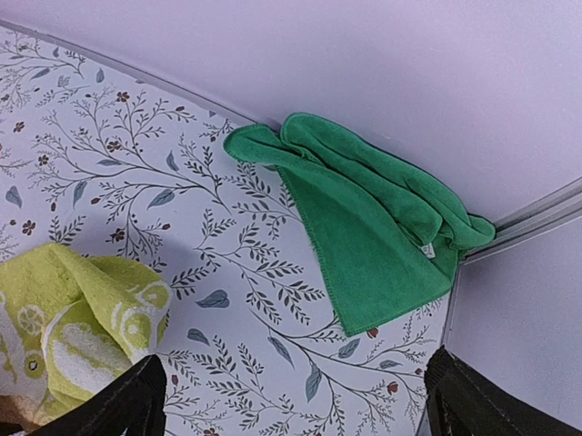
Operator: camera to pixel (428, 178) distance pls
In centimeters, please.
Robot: 35.0
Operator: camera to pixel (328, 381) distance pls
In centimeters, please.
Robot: 28.6
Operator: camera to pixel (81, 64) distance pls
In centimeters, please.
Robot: 32.7
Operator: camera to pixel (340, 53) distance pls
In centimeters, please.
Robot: 27.0
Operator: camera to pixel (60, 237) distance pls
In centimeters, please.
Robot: 25.3
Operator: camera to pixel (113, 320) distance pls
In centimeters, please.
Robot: 18.8
